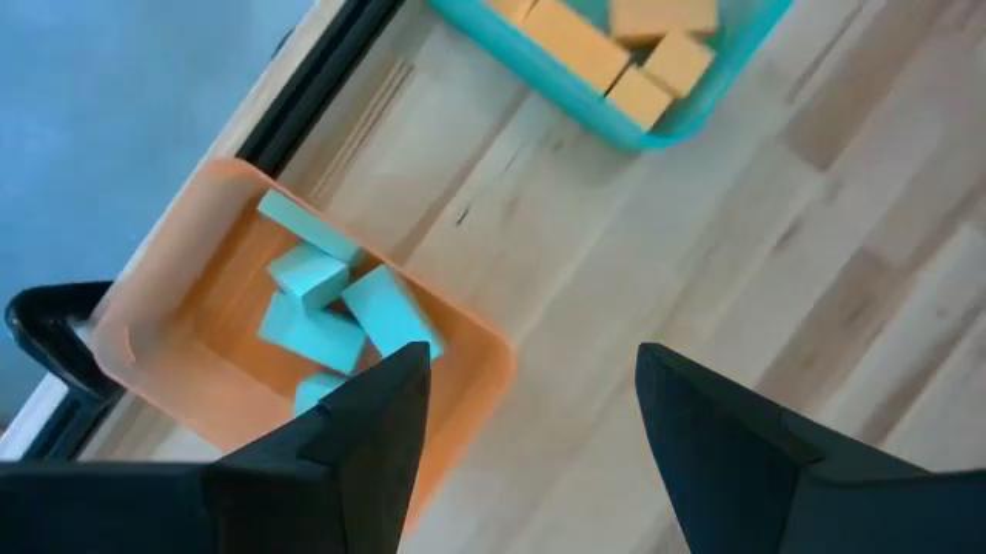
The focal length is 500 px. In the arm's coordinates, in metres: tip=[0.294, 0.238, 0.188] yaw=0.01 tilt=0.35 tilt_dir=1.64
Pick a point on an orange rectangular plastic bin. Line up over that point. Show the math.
Orange rectangular plastic bin: pixel (179, 348)
Spot straight below the gripper: (520, 314)
Error right in the picture ≈ -0.205 m
Error up in the picture ≈ -0.020 m
Picture right, in the arm's axes = (cos(yaw), sin(yaw)) = (cos(0.01), sin(0.01)) = (1.000, 0.010)
Picture up, in the arm's axes = (-sin(yaw), cos(yaw)) = (-0.010, 1.000)
Move = error right * picture right + error up * picture up = -0.205 * (1.000, 0.010) + (-0.020) * (-0.010, 1.000) = (-0.205, -0.022) m
Target = tip + move = (0.294, 0.238) + (-0.205, -0.022) = (0.089, 0.216) m
Distance to move = sqrt((-0.205)^2 + (-0.022)^2) = 0.206 m
Lined up already (within 0.02 m)? 0.206 >= 0.02, so no
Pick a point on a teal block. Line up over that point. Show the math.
Teal block: pixel (279, 206)
Spot straight below the gripper: (520, 314)
Error right in the picture ≈ -0.135 m
Error up in the picture ≈ 0.062 m
Picture right, in the arm's axes = (cos(yaw), sin(yaw)) = (cos(0.01), sin(0.01)) = (1.000, 0.010)
Picture up, in the arm's axes = (-sin(yaw), cos(yaw)) = (-0.010, 1.000)
Move = error right * picture right + error up * picture up = -0.135 * (1.000, 0.010) + 0.062 * (-0.010, 1.000) = (-0.136, 0.061) m
Target = tip + move = (0.294, 0.238) + (-0.136, 0.061) = (0.158, 0.299) m
Distance to move = sqrt((-0.136)^2 + 0.061^2) = 0.149 m
Lined up already (within 0.02 m)? 0.149 >= 0.02, so no
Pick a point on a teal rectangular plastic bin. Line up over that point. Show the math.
Teal rectangular plastic bin: pixel (570, 91)
Spot straight below the gripper: (520, 314)
Error right in the picture ≈ 0.025 m
Error up in the picture ≈ 0.120 m
Picture right, in the arm's axes = (cos(yaw), sin(yaw)) = (cos(0.01), sin(0.01)) = (1.000, 0.010)
Picture up, in the arm's axes = (-sin(yaw), cos(yaw)) = (-0.010, 1.000)
Move = error right * picture right + error up * picture up = 0.025 * (1.000, 0.010) + 0.120 * (-0.010, 1.000) = (0.024, 0.120) m
Target = tip + move = (0.294, 0.238) + (0.024, 0.120) = (0.318, 0.358) m
Distance to move = sqrt(0.024^2 + 0.120^2) = 0.122 m
Lined up already (within 0.02 m)? 0.122 >= 0.02, so no
